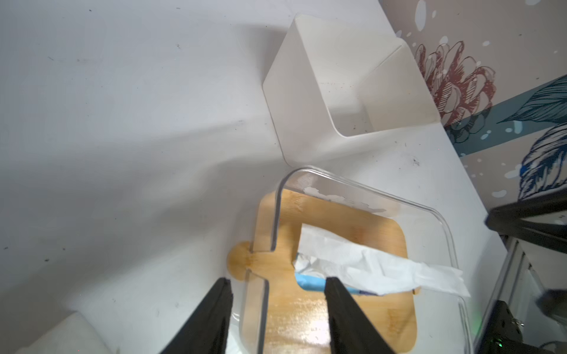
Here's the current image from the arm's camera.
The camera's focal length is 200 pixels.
(1) Give me the depth of the surface at 86,34. Give it in meters. A rough figure will do.
Solution: 0.19
(2) depth from camera for the surface at 409,25
Give it in meters. A rough figure will do.
Solution: 0.55
(3) camera distance: the surface at 215,20 less than the surface at 358,137? Write 1 for yes and 0 for no.
Solution: 0
(4) What's the distance from my viewpoint to the surface at 359,228 in meters? A rough figure will do.
Solution: 0.19
